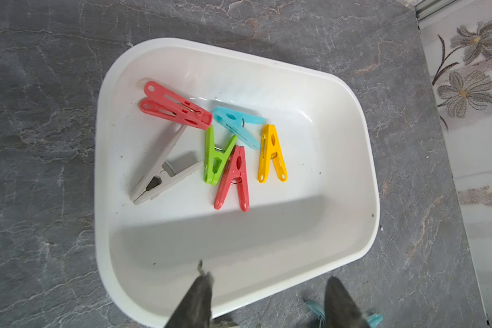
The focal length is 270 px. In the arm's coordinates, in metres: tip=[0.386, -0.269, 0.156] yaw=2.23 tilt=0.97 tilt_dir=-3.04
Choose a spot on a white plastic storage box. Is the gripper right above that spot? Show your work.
White plastic storage box: at (341, 146)
Spot straight below the gripper: (153, 254)
Offset right in the image ~ 0.170 m
Offset up in the image ~ 0.094 m
Image right, in the arm's axes = (cos(yaw), sin(yaw)) = (cos(2.23), sin(2.23)) = (-0.612, 0.790)
Image up, in the arm's axes = (-sin(yaw), cos(yaw)) = (-0.790, -0.612)
Move = offset right * image right + offset up * image up = 0.170 * (-0.612, 0.790) + 0.094 * (-0.790, -0.612) = (-0.178, 0.077) m
Target = tip + move = (0.386, -0.269) + (-0.178, 0.077) = (0.208, -0.192) m
Distance to move = sqrt((-0.178)**2 + 0.077**2) = 0.194 m
Lined up (within 0.02 m)? 0.194 >= 0.02, so no
